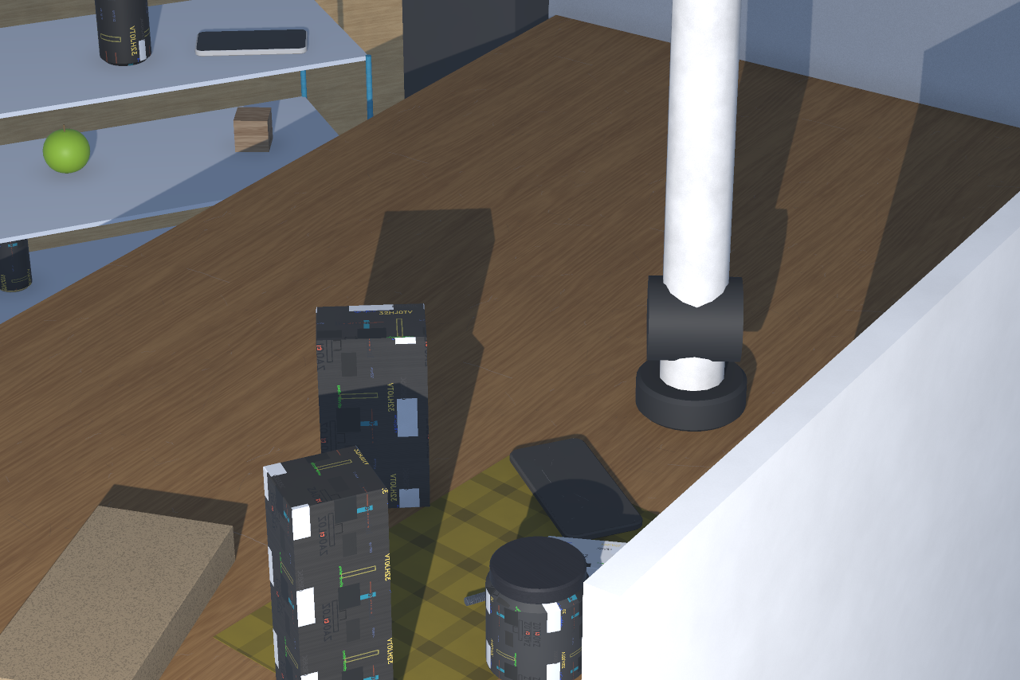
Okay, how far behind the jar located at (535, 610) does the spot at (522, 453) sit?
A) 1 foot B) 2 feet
A
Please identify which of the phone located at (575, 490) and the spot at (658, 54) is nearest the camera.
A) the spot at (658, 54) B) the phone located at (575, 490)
B
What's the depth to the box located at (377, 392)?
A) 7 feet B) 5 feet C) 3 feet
A
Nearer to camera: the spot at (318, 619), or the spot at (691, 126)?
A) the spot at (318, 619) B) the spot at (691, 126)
A
